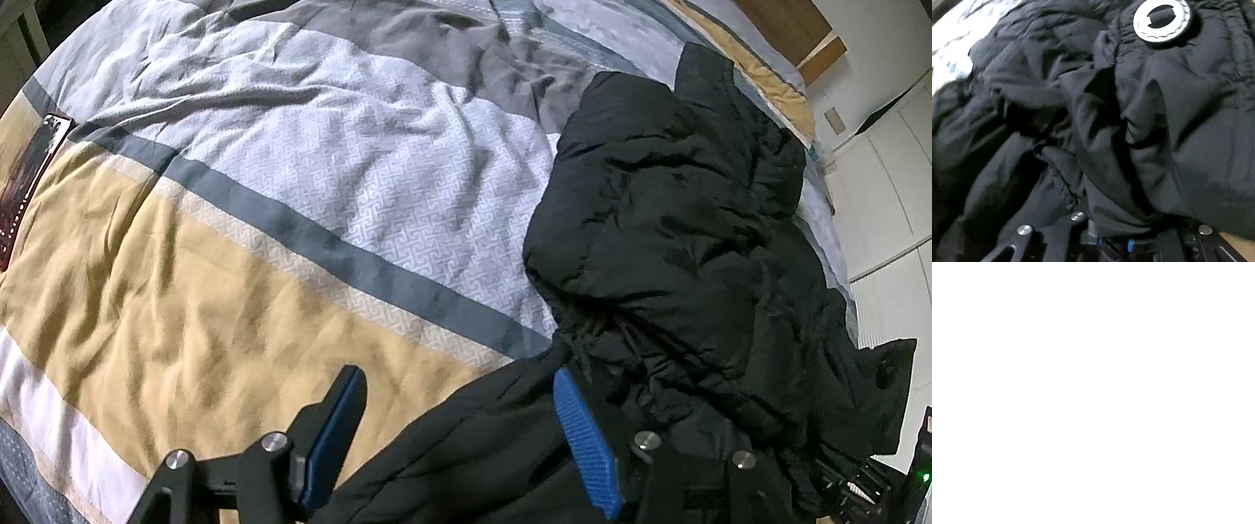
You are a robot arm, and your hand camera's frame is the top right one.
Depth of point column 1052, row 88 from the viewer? 5.5 inches
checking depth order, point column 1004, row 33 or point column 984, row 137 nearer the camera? point column 984, row 137
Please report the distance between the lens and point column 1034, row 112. 5.5 inches
